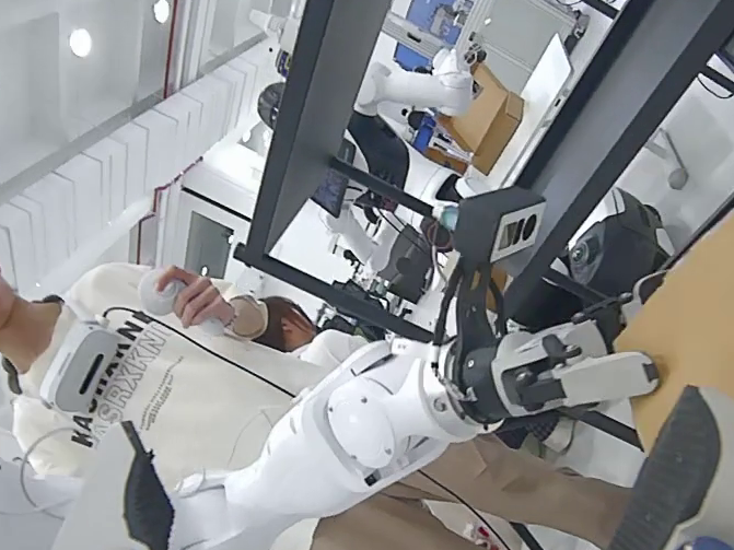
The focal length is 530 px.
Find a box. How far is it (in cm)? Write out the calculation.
Pixel: (489, 123)
Endpoints: (463, 145), (504, 88)
Size in the image = √((504 − 463)² + (145 − 88)²) = 70 px
Physical size ≈ 20.1 cm
Depth = focal length × physical size / size in the image = 530 × 20.1 / 70 = 152.2 cm
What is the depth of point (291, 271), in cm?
68.7
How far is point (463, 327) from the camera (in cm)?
35.1
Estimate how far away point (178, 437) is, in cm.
77.2
